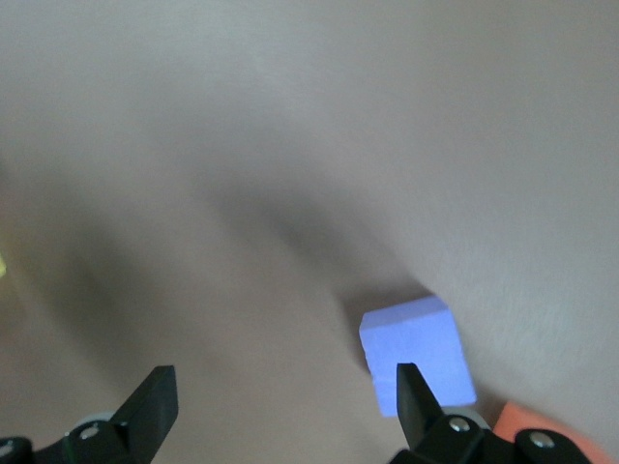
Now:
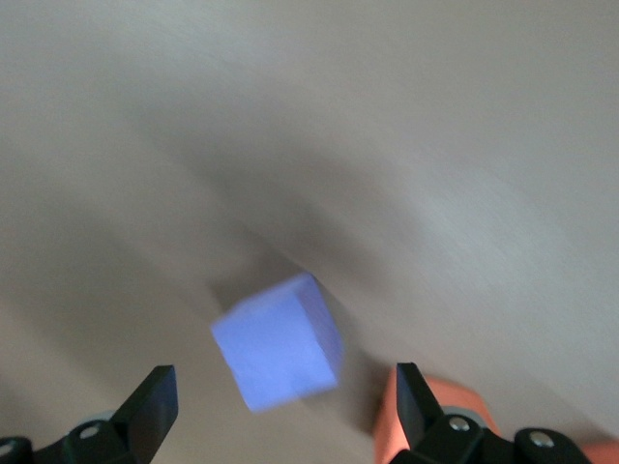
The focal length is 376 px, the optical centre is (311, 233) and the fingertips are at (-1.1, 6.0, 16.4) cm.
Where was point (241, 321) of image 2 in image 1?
[393, 328]
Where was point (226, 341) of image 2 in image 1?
[374, 345]
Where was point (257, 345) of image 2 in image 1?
[405, 354]
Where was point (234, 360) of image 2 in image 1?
[377, 364]
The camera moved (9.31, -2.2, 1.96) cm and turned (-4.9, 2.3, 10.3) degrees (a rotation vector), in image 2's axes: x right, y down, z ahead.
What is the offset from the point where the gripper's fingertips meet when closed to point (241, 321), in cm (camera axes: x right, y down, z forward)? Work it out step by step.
Same point in image 1: (393, 328)
Lens distortion: small
Corrected for the turn = (393, 328) rotated by (4.9, -2.3, -10.3) degrees = (389, 280)
Disparity in x = 389 - 241 = 148 px
Pixels from centre = 389 - 311 = 78 px
Depth = (focal length * move right - pixels from centre * move ahead) / disparity = (376 * 9.31 - 78 * 1.96) / 148 = (3500.56 - 152.88) / 148 = 3347.68 / 148 = 22.6 cm
Right of the camera = (x - centre x) * depth / focal length = (241 - 311) * 22.6 / 376 = -4.2 cm
Down from the camera = (y - centre y) * depth / focal length = (321 - 233) * 22.6 / 376 = 5.3 cm
Offset = (right, down, depth) - fingertips = (-4.2, 5.3, 22.6) - (-1.1, 6.0, 16.4) = (-3.1, -0.7, 6.2) cm
Between the fingers? no
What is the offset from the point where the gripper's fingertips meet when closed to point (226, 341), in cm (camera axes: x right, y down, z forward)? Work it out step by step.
Same point in image 1: (374, 345)
Lens distortion: small
Corrected for the turn = (374, 345) rotated by (4.9, -2.3, -10.3) degrees = (373, 299)
Disparity in x = 373 - 226 = 147 px
Pixels from centre = 373 - 311 = 62 px
Depth = (focal length * move right - pixels from centre * move ahead) / disparity = (376 * 9.31 - 62 * 1.96) / 147 = (3500.56 - 121.52) / 147 = 3379.04 / 147 = 23.0 cm
Right of the camera = (x - centre x) * depth / focal length = (226 - 311) * 23.0 / 376 = -5.2 cm
Down from the camera = (y - centre y) * depth / focal length = (341 - 233) * 23.0 / 376 = 6.6 cm
Offset = (right, down, depth) - fingertips = (-5.2, 6.6, 23.0) - (-1.1, 6.0, 16.4) = (-4.1, 0.6, 6.6) cm
Between the fingers? no
